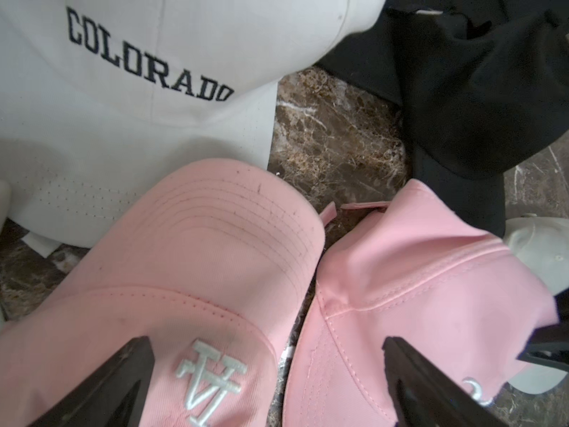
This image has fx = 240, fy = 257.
[request] Judging by depth only, is the pink caps at <185, 258> nearer to the viewer than the spot at <357, 346>?
[1] Yes
[2] No
[reply] 1
[request] Which is at a greater distance from the camera, the spot at <104, 74> or the spot at <390, 80>?
[1] the spot at <104, 74>
[2] the spot at <390, 80>
[reply] 2
[request] Looking from the camera, how much further away is the spot at <50, 44> than the spot at <192, 14>?
[reply] 2.1cm
[request] I'd like the distance from the camera to the spot at <10, 273>.
[1] 12.0cm
[2] 8.1cm
[3] 5.5cm
[reply] 1
